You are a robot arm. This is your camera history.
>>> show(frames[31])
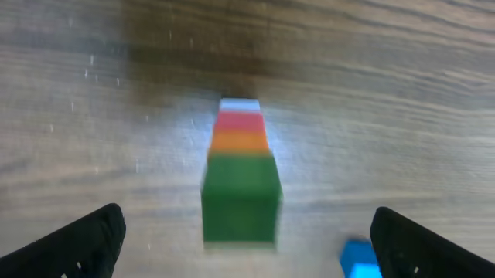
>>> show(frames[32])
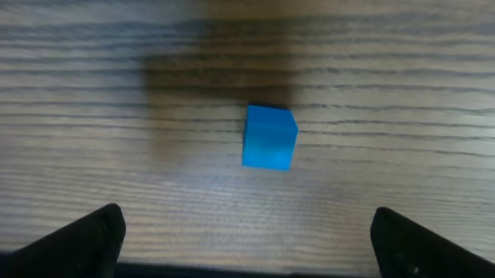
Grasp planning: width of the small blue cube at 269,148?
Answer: About 2.7 centimeters across.
